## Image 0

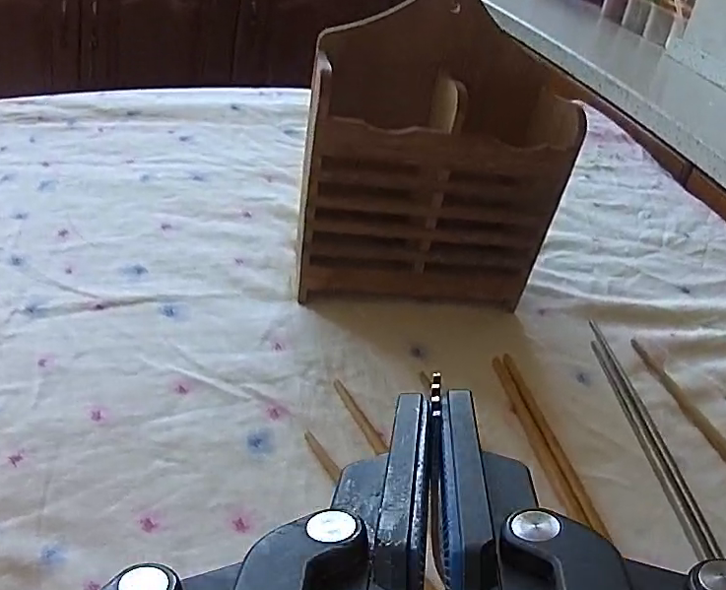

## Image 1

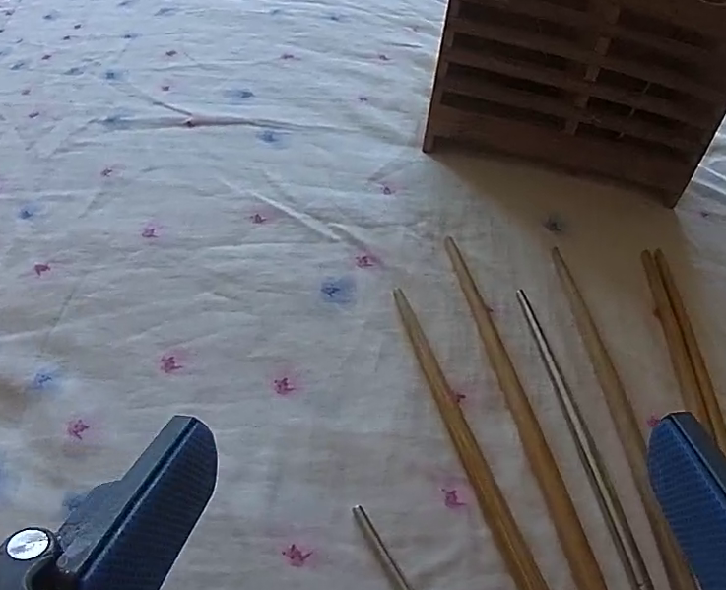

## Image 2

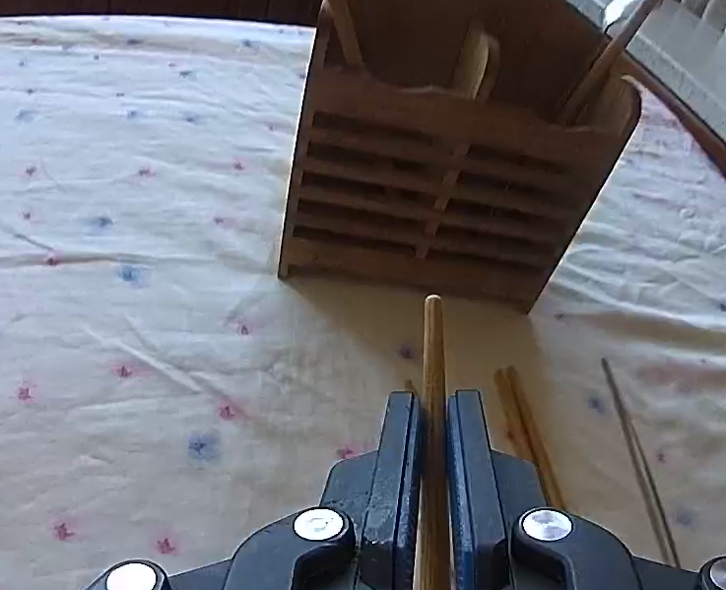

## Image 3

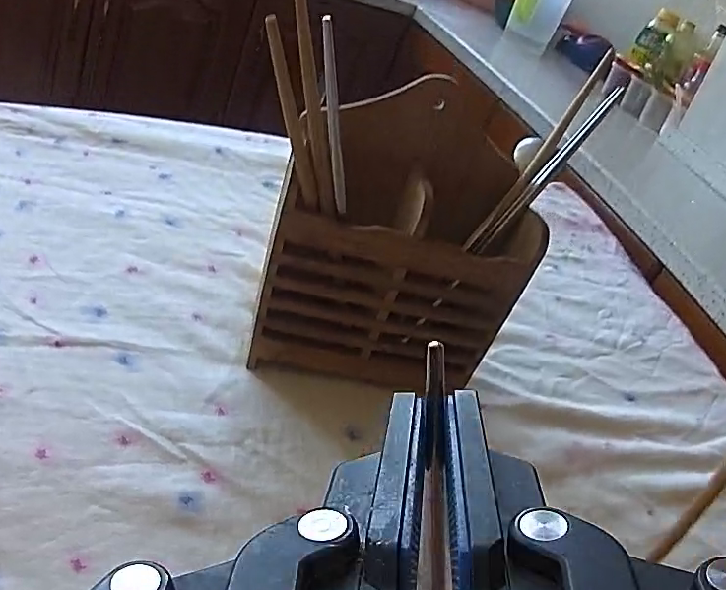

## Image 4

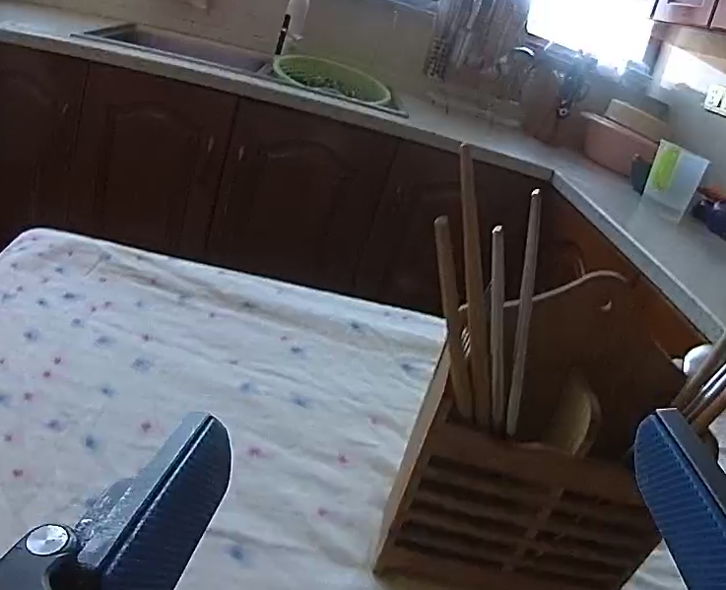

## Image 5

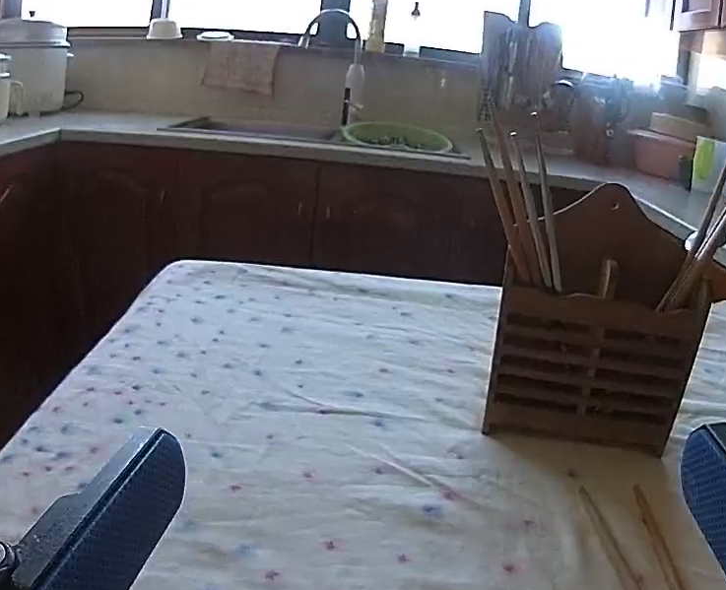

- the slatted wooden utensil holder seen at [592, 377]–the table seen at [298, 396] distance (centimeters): 21.7
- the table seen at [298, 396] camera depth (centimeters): 46.0
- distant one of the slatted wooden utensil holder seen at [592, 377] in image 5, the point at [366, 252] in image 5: point at [366, 252] in image 5
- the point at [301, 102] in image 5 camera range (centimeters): 188.6
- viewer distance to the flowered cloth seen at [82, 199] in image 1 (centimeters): 24.4
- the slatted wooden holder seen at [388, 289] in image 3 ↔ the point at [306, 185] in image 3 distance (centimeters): 7.8
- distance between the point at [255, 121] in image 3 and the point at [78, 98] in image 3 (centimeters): 43.1
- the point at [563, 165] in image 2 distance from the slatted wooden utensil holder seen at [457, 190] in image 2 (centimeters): 5.1
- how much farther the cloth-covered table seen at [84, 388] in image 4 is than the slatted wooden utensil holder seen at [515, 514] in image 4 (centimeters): 9.1
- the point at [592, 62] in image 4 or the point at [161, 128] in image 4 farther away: point at [592, 62] in image 4
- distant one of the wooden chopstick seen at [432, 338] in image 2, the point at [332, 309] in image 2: point at [332, 309] in image 2
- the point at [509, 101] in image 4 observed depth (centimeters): 162.3
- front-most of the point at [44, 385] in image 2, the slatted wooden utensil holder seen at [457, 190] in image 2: point at [44, 385] in image 2
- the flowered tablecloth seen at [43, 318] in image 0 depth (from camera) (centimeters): 30.9
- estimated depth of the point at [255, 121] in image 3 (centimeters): 139.2
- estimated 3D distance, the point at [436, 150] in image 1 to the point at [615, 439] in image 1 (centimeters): 16.7
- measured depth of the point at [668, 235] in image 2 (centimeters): 42.5
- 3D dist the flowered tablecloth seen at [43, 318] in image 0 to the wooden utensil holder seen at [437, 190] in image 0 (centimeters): 23.2
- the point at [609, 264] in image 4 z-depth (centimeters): 101.9
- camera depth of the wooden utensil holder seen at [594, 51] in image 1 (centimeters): 24.1
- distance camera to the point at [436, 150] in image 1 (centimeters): 29.6
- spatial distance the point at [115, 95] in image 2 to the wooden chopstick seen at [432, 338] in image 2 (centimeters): 34.8
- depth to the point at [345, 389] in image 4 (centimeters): 46.3
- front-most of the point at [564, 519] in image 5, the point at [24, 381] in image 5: point at [564, 519] in image 5
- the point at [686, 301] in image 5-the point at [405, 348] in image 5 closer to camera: point at [686, 301] in image 5
